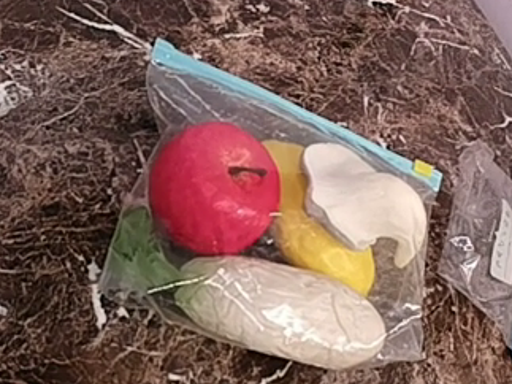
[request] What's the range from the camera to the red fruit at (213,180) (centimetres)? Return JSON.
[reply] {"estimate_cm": 29.1}
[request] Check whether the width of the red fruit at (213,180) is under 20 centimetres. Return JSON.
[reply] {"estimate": true}
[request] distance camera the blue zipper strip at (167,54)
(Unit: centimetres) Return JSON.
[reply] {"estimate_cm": 35.0}
